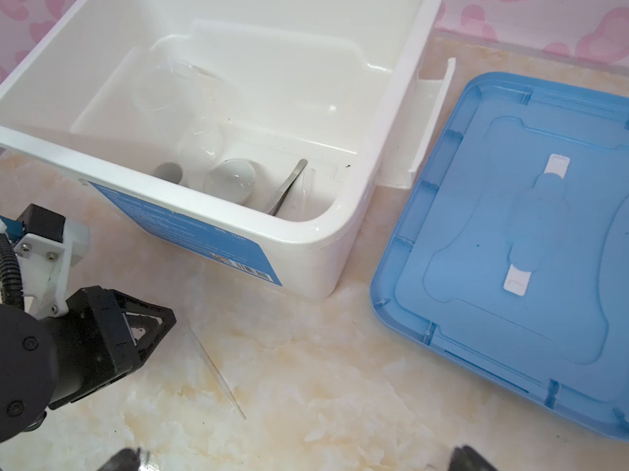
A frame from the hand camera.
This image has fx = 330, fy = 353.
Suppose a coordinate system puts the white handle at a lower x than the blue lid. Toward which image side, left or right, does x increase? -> right
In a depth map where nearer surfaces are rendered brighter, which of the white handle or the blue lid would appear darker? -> the blue lid
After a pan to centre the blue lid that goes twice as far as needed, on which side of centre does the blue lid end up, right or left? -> left
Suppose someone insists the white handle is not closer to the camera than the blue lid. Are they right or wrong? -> wrong
